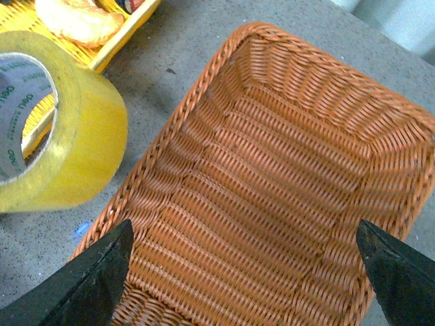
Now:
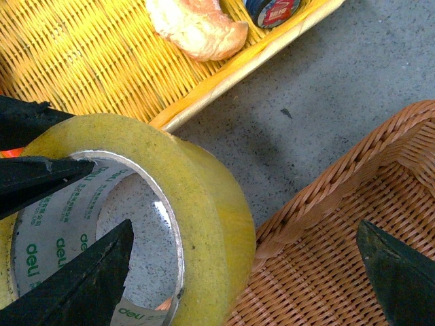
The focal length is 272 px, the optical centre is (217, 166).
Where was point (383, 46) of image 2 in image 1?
[225, 10]
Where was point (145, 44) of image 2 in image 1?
hidden
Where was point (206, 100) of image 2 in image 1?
[95, 63]
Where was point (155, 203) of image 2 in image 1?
hidden
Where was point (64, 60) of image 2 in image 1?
out of view
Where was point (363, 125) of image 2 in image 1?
hidden
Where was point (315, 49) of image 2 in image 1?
[179, 23]
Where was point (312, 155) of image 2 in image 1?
hidden
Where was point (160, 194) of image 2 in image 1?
[39, 63]
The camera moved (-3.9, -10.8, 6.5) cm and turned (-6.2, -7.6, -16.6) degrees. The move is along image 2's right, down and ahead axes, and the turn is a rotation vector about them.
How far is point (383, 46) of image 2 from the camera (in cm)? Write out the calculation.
Match in image 1: (225, 10)
Lens distortion: small
Without the rotation = (225, 10) rotated by (6.2, 7.6, 16.6) degrees = (316, -21)
Parallax in x = 316 - 383 = -67 px
Pixels from centre = 316 - 217 = 99 px
Depth = (focal length · move right - pixels from centre · move ahead) / parallax = (272 · (-3.9) - 99 · 6.5) / (-67) = (-1060.8 - 643.5) / (-67) = -1704.3 / (-67) = 25.4 cm
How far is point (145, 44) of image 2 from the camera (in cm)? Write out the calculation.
Match in image 1: hidden, so can't triangulate
Depth by eye ≈ 27.0 cm
